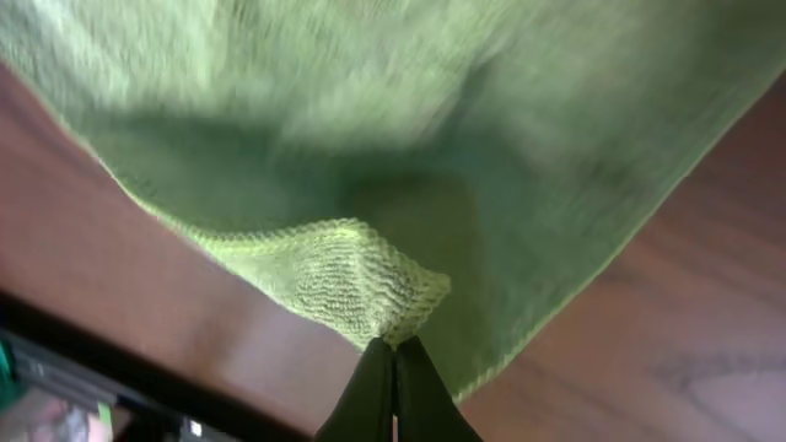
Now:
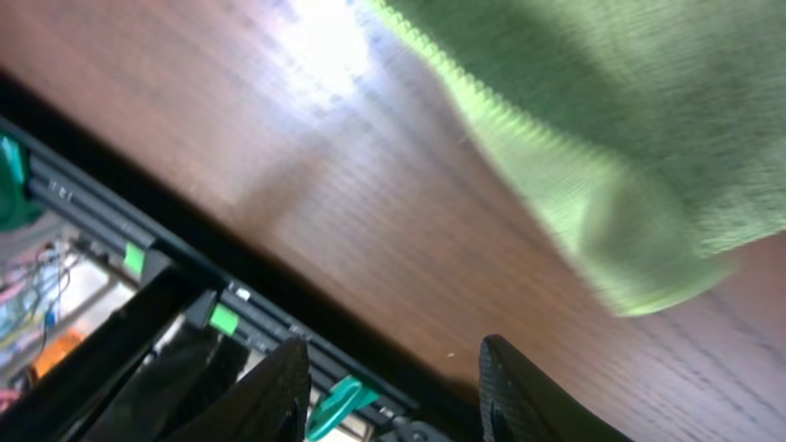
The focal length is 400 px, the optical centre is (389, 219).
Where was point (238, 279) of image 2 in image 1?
[190, 416]
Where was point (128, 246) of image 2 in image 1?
[99, 405]
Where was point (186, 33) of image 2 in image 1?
[109, 243]
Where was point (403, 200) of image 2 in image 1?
[291, 331]
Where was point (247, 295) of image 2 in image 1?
[199, 429]
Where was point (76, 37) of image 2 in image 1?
[38, 255]
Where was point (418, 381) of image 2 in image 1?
out of view
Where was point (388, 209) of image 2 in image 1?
[284, 339]
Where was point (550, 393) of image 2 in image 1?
on the gripper
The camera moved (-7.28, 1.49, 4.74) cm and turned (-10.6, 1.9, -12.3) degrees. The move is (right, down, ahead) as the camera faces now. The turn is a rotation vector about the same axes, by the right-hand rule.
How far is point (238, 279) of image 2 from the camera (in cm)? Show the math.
Same point in image 1: (190, 416)
Lens distortion: small
With the camera's turn undone = (190, 416) rotated by (10.6, -1.9, 12.3) degrees = (157, 289)
Shift in x = 157 - 238 = -81 px
Pixels from centre = 157 - 389 = -232 px
Depth = (focal length · move right - pixels from centre · move ahead) / shift = (400 · (-7.28) - (-232) · 4.74) / (-81) = (-2912 - (-1099.68)) / (-81) = -1812.32 / (-81) = 22.4 cm
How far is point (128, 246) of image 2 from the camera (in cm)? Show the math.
Same point in image 1: (99, 405)
Lens distortion: small
With the camera's turn undone = (99, 405) rotated by (10.6, -1.9, 12.3) degrees = (69, 261)
Shift in x = 69 - 128 = -59 px
Pixels from centre = 69 - 389 = -320 px
Depth = (focal length · move right - pixels from centre · move ahead) / shift = (400 · (-7.28) - (-320) · 4.74) / (-59) = (-2912 - (-1516.8)) / (-59) = -1395.2 / (-59) = 23.6 cm
